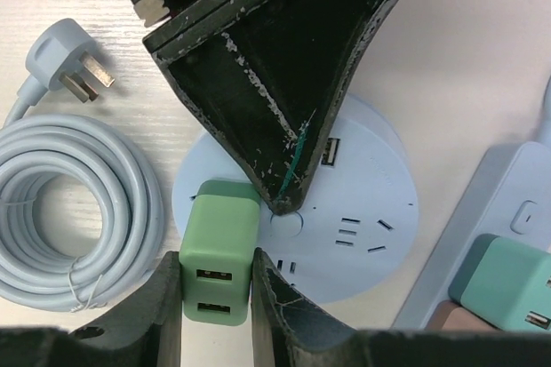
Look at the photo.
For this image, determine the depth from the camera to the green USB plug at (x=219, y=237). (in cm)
It's 13 cm away.

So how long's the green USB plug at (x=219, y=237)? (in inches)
close to 2 in

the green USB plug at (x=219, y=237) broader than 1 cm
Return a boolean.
True

